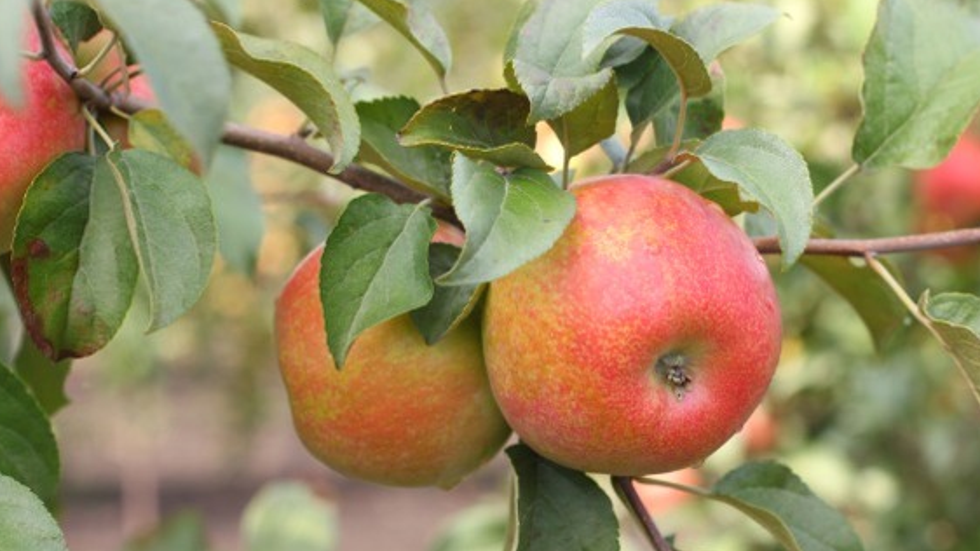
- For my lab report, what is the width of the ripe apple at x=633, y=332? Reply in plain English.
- A gripper closing on the ripe apple at x=633, y=332 needs an opening of about 75 mm.
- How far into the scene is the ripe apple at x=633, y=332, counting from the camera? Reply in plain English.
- From the lens, the ripe apple at x=633, y=332 is about 536 mm away.
